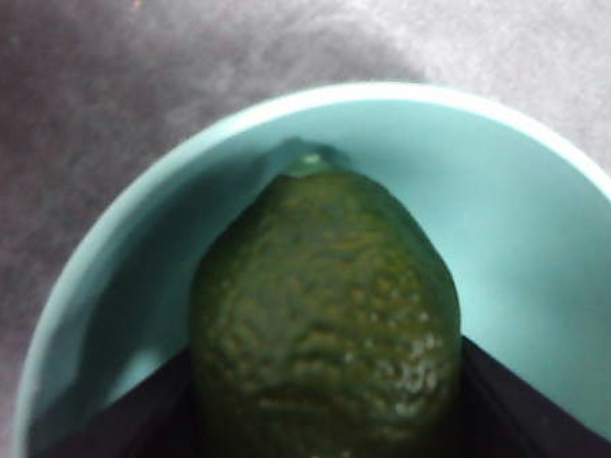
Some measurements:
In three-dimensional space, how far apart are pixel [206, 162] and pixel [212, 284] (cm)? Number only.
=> 2.2
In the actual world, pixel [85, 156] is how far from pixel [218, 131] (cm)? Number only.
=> 6.3
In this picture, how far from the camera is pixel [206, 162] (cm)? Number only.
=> 10.6
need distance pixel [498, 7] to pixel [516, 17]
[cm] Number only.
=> 0.6
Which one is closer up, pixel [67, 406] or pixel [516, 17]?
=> pixel [67, 406]
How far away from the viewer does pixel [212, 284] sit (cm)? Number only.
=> 9.7
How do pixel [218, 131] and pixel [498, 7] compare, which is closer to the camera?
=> pixel [218, 131]
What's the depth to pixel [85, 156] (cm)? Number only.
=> 15.2
